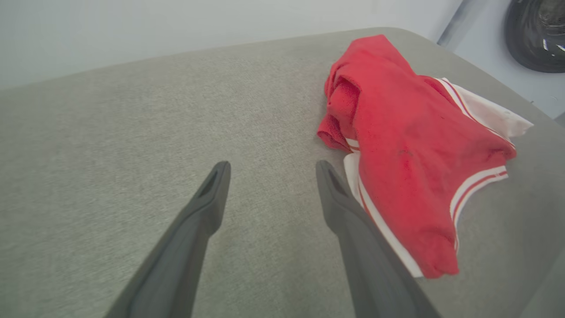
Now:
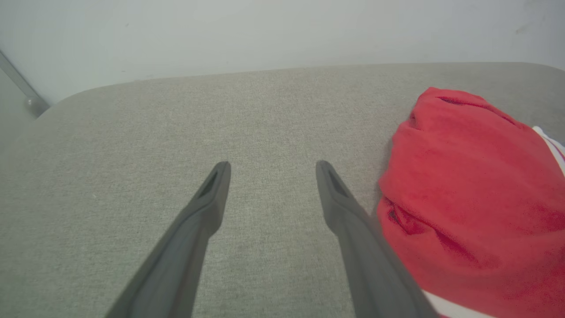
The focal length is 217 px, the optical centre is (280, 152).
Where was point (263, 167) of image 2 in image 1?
[53, 209]
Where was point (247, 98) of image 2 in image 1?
[52, 113]
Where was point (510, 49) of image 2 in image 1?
[370, 17]
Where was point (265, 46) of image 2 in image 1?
[107, 36]
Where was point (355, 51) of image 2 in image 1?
[222, 32]
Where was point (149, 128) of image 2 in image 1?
out of view
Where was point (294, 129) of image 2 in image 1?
[105, 145]
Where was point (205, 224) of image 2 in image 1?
on the gripper
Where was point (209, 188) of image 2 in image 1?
on the gripper
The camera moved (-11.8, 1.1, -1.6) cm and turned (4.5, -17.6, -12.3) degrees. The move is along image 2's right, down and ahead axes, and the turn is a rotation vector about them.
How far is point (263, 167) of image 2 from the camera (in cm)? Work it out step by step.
Match in image 1: (53, 209)
Lens distortion: too large to triangulate
Depth ≈ 23.4 cm
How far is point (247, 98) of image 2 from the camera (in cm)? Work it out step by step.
Match in image 1: (52, 113)
Lens distortion: too large to triangulate
Depth ≈ 33.1 cm
